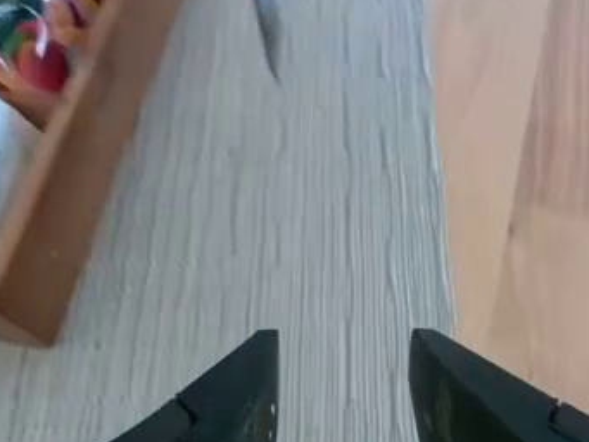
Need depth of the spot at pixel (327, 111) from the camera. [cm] Looks like 28.0 centimeters.
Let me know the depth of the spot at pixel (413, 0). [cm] The depth is 31.5 centimeters.
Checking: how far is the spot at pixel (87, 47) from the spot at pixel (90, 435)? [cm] My estimate is 15.1 centimeters.
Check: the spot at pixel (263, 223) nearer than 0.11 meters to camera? no
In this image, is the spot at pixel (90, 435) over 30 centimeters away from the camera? no
